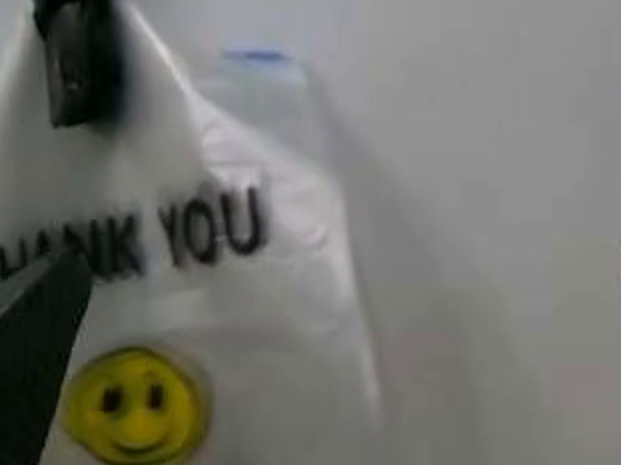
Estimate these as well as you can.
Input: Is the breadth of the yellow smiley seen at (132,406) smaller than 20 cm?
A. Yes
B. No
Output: A
